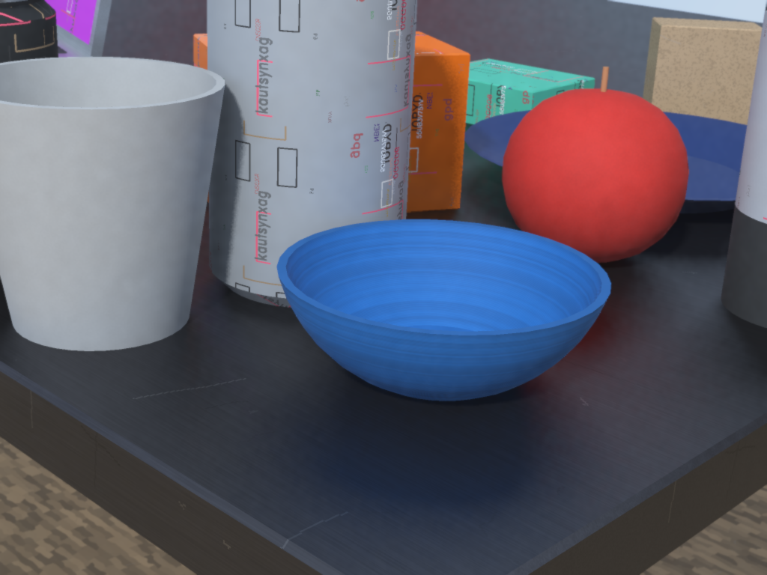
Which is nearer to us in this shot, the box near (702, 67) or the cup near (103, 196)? cup
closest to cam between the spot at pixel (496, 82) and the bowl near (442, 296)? bowl near (442, 296)
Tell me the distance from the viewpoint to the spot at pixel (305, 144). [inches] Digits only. 16.7
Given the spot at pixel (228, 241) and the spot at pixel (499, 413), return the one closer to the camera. spot at pixel (499, 413)
